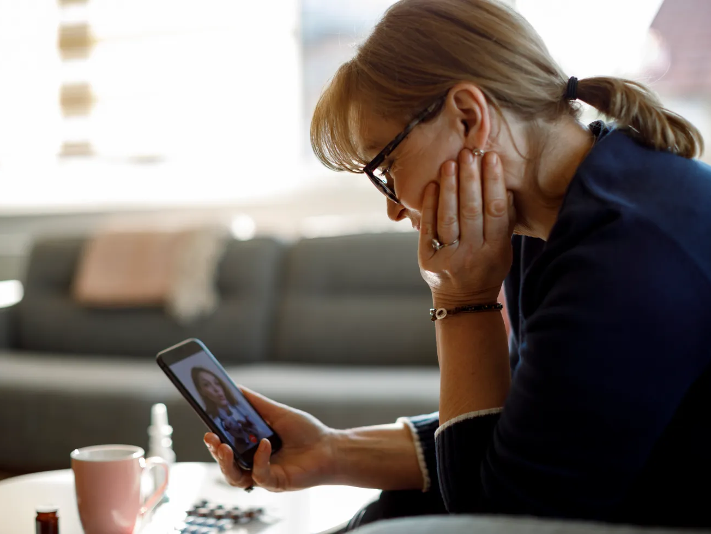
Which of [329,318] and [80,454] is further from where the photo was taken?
[329,318]

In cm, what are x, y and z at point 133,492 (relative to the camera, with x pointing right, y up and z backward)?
(-26, -27, -92)

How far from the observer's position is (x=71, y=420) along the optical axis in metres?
2.16

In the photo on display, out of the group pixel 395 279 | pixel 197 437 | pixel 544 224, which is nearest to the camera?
pixel 544 224

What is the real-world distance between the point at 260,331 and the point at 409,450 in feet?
5.21

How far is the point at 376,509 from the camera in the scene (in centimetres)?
101

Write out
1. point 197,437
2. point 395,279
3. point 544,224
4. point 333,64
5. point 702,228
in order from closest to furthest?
point 702,228
point 544,224
point 197,437
point 395,279
point 333,64

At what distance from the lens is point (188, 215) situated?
11.4ft

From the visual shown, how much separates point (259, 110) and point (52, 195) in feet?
3.77

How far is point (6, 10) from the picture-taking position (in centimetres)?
381

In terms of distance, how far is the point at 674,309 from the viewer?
2.07 feet

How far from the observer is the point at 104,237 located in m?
2.99

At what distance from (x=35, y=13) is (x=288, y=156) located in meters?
1.48

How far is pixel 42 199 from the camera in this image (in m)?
3.76

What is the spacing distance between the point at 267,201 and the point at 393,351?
4.03ft

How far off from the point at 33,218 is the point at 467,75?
11.2 ft

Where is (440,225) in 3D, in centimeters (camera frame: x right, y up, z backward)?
(10, 5, -90)

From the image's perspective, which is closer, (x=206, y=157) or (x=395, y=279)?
(x=395, y=279)

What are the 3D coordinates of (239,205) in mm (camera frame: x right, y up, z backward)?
(-509, 272, -3401)

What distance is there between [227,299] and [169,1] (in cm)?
160

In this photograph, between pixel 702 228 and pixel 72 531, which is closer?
pixel 702 228

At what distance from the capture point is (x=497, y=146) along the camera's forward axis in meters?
0.86

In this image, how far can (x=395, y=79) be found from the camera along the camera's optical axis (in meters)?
0.86
